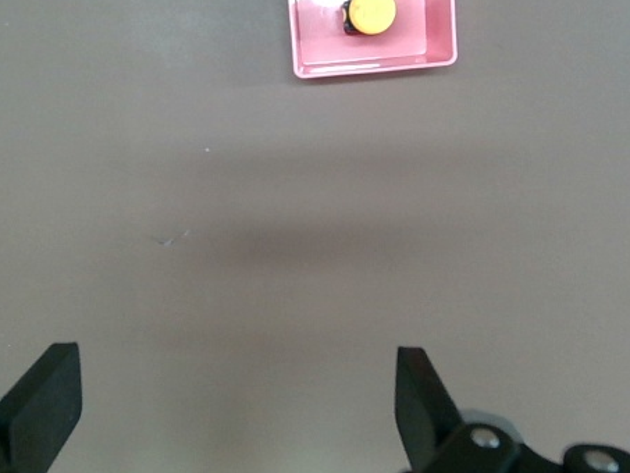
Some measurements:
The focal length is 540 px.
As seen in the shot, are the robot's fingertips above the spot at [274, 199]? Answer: no
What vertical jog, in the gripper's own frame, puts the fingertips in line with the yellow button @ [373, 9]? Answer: up 157 millimeters
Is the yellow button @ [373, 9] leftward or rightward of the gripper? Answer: right
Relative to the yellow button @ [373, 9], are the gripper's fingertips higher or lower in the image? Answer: lower
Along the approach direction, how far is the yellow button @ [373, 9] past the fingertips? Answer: 309 millimeters
